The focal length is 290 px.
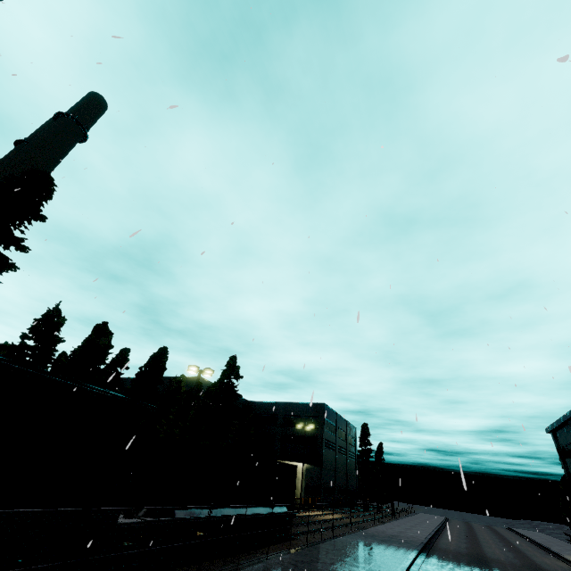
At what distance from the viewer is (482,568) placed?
1933 centimetres

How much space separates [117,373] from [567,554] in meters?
59.7

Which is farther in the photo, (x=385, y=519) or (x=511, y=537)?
(x=511, y=537)

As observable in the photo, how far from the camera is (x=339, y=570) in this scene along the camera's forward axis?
1334cm

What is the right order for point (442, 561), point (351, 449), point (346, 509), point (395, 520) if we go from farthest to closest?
1. point (351, 449)
2. point (346, 509)
3. point (395, 520)
4. point (442, 561)

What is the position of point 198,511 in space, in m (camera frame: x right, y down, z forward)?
(-3.73, 9.69, 12.23)

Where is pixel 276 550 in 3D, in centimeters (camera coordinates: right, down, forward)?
(-52, 1458, 1573)

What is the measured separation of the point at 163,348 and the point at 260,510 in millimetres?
26961

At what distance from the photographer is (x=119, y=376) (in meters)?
43.7

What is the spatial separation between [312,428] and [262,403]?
454 inches

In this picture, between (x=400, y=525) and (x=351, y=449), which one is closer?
(x=400, y=525)

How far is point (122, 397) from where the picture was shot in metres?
9.71

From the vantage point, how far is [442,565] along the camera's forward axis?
738 inches

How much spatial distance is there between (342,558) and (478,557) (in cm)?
1669

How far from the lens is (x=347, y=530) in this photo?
25.7 metres

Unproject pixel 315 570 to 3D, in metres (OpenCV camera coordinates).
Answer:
(1.34, 12.81, 12.83)

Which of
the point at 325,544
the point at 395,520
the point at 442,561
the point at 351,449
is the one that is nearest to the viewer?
the point at 325,544

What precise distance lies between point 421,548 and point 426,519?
37.5 metres

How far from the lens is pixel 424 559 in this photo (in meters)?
19.3

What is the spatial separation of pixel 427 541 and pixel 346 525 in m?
7.27

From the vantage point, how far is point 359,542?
20656mm

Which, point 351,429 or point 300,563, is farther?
point 351,429

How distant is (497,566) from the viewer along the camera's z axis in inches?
811
